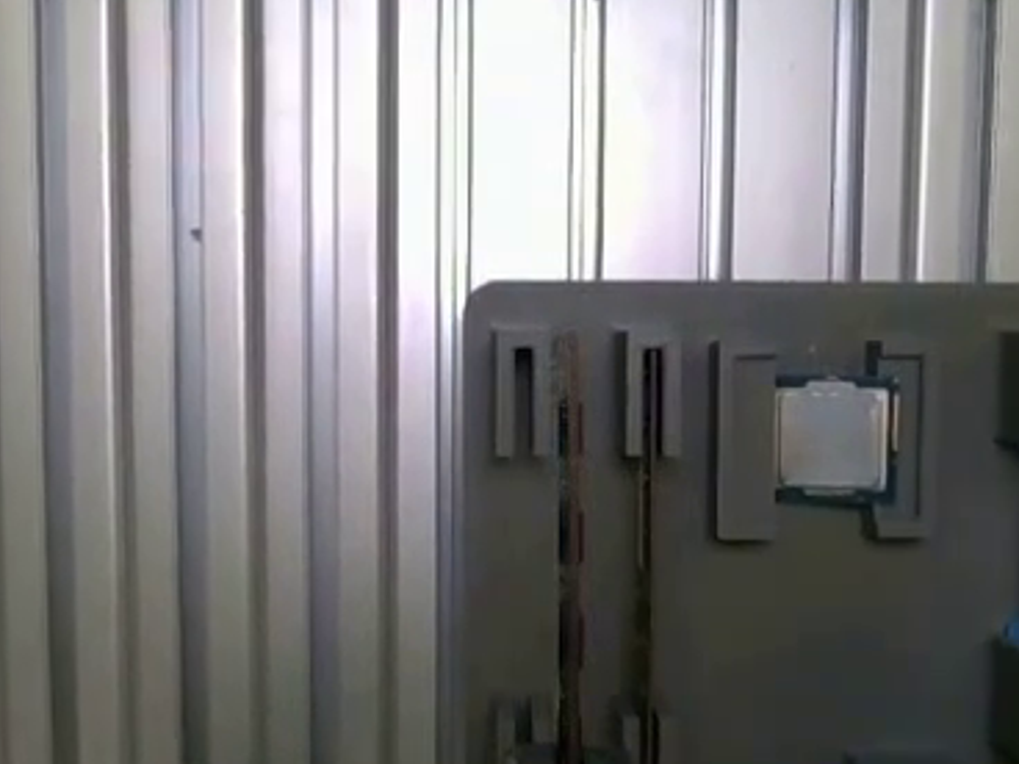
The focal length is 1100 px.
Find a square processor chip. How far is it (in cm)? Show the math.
Pixel: (837, 438)
Opposite edges: (833, 380), (833, 496)
Apparent span = 496 - 380 = 116 px
Actual span ≈ 3.4 cm
Depth = focal length * actual span / apparent span = 1100 * 3.4 / 116 = 32.2 cm
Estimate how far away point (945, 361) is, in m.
0.322
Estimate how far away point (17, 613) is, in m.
0.328
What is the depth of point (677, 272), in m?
0.324
